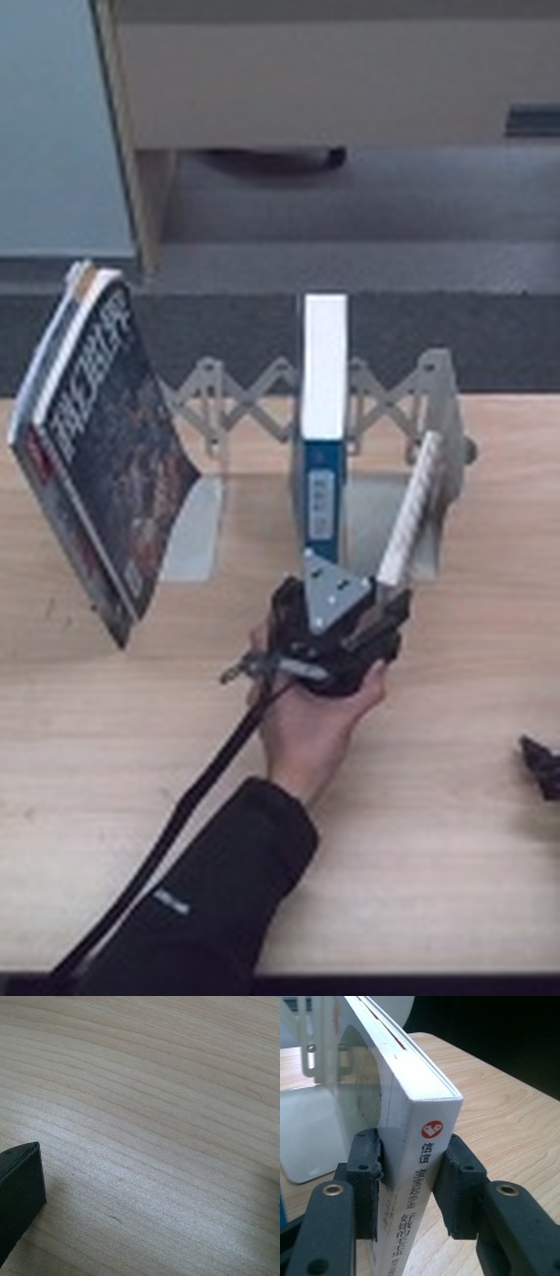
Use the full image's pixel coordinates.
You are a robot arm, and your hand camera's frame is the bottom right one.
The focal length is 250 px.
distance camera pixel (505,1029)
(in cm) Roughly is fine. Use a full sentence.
The depth of pixel (505,1029) is 118 centimeters.
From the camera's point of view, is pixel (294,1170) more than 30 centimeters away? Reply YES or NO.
NO
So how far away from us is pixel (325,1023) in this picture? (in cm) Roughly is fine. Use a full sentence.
Relative to the camera, pixel (325,1023) sits at a depth of 25 centimeters.
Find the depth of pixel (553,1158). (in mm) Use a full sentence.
The distance from the camera to pixel (553,1158) is 287 millimeters.
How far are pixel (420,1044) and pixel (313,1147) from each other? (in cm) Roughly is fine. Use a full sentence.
A straight line from pixel (420,1044) to pixel (313,1147) would be 32 centimeters long.
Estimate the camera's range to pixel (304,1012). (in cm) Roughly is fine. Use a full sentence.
In this image, the depth of pixel (304,1012) is roughly 24 centimeters.
